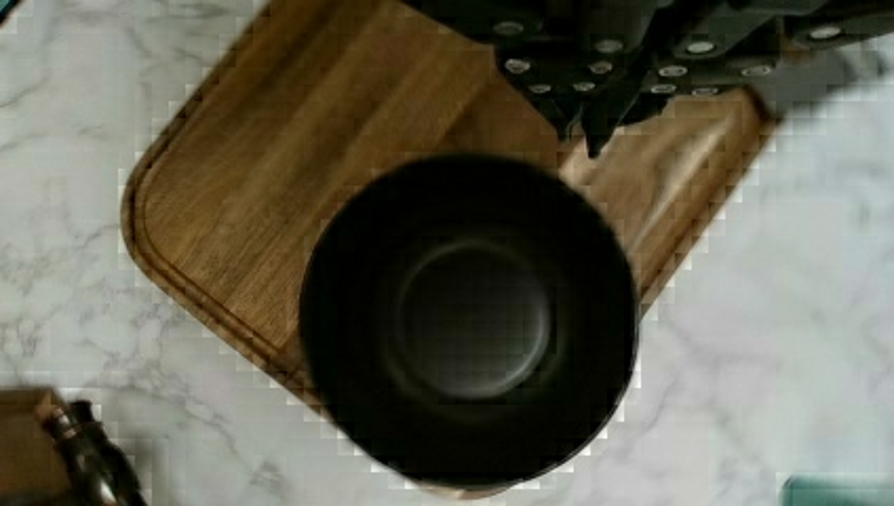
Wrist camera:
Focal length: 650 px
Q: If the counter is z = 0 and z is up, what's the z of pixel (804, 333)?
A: 0.000 meters
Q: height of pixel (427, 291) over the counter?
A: 0.022 meters
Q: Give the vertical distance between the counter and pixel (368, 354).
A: 0.039 meters
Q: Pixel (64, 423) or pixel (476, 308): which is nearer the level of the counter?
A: Pixel (476, 308)
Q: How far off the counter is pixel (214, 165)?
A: 0.015 meters
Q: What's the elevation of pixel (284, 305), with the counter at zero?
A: 0.016 meters
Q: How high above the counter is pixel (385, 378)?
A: 0.035 meters
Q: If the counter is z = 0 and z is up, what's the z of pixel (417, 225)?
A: 0.037 meters
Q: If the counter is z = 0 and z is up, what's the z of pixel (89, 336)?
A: 0.000 meters
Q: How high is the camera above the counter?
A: 0.404 meters
